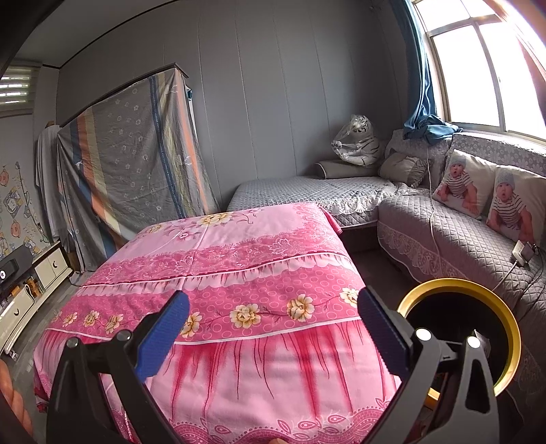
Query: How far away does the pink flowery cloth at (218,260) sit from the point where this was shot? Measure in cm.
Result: 47.1 cm
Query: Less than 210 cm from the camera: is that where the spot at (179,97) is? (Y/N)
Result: Y
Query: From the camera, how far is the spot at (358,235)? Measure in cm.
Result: 124.6 cm
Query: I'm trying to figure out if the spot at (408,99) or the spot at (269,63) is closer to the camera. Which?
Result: the spot at (408,99)
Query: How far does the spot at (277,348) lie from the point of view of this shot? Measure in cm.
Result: 22.7 cm
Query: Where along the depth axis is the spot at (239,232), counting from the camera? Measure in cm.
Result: 58.9 cm
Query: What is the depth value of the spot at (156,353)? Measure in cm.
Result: 6.8 cm
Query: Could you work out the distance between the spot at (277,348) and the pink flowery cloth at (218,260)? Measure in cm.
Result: 28.8 cm
